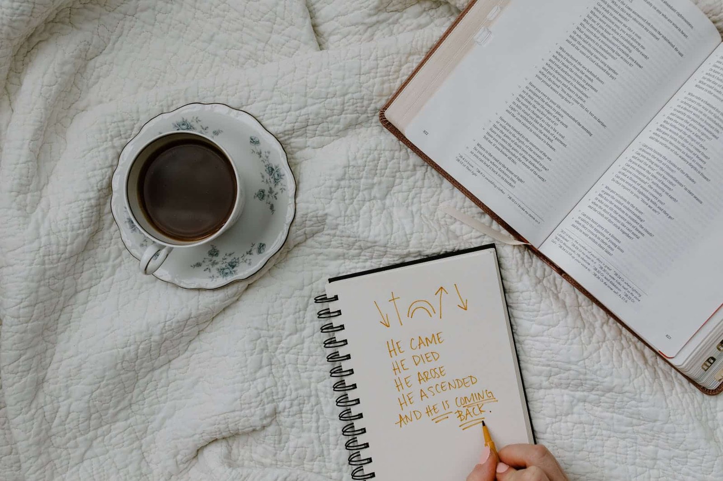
Input: Please tell me the depth of the white teacup as seen from the camera. Answer in cm. Number only.
Output: 50.8
Input: What's the depth of the black coffee in cup in this frame in cm? Number only.
Output: 51.6
Input: Not the length, the width: how wide is the white teacup in cm? Number only.
Output: 8.6
Input: Before I do anything, I need to know how wide the floral patterned saucer is. Answer in cm. Number only.
Output: 14.6
